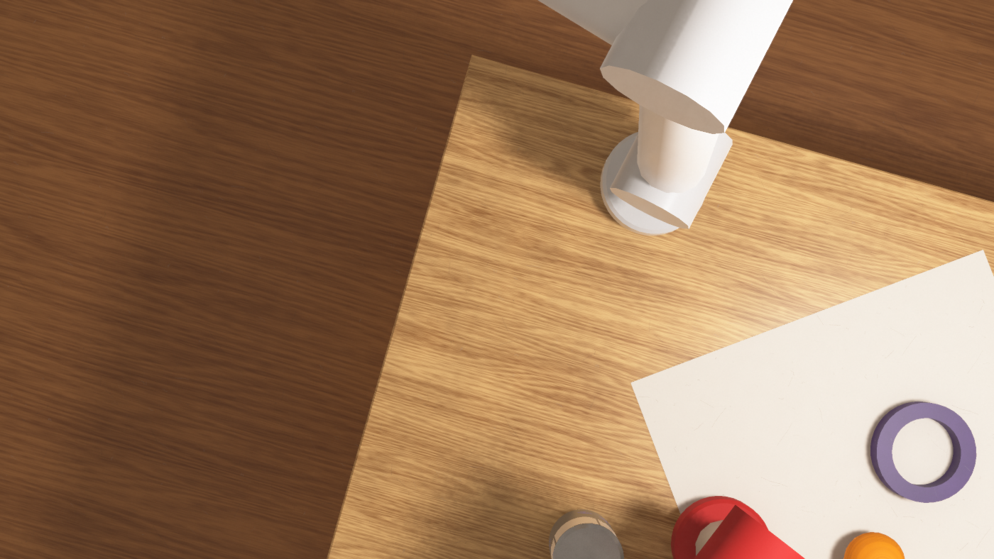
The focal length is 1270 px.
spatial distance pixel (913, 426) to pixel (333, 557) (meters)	0.67
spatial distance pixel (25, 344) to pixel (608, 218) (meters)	1.14
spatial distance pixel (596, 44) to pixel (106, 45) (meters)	0.82
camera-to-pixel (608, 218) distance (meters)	1.44
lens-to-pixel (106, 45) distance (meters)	2.12
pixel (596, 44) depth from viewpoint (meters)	2.12
